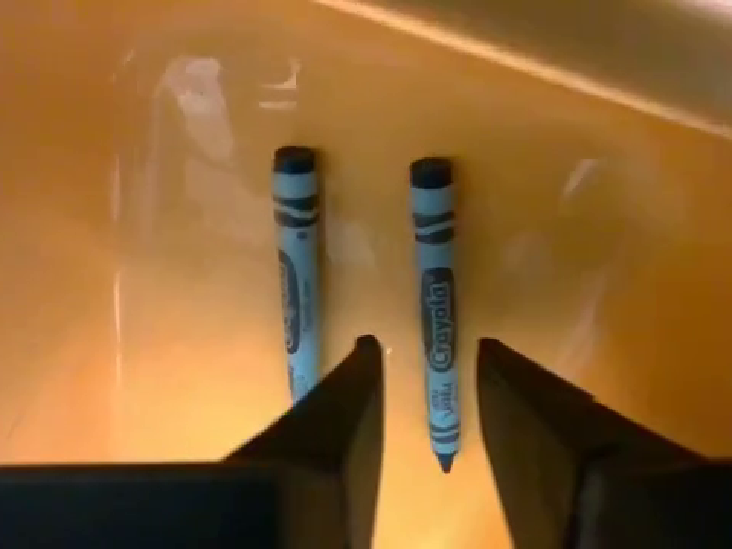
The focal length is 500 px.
### From the wrist camera's point of view, how high or low is the orange tray at (75, 305) relative to the gripper's aim, in centimeters?
1.0 cm up

### How much more must the gripper move forward for its fingers to be level with the orange tray at (75, 305), in centimeters?
Approx. 0.6 cm

### Should the end effector go left or right so it's aligned with the orange tray at (75, 305)?
Left

